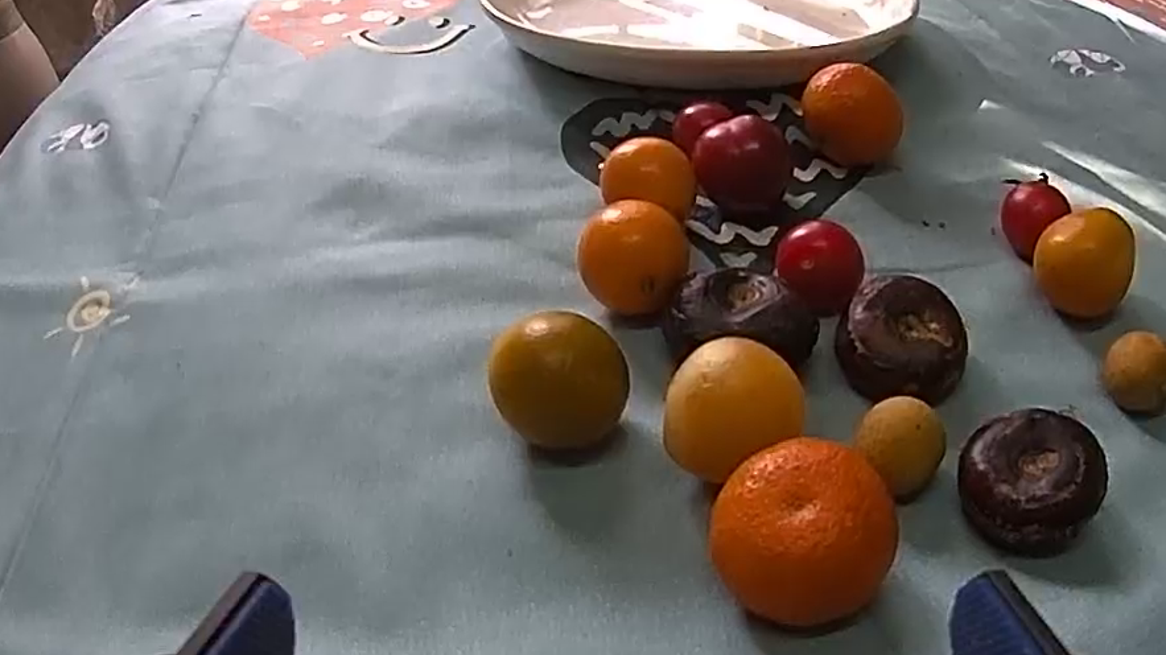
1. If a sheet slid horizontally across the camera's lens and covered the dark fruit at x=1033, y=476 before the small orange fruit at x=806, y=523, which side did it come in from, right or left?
right
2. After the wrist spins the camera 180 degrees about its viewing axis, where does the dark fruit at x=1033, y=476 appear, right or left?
left
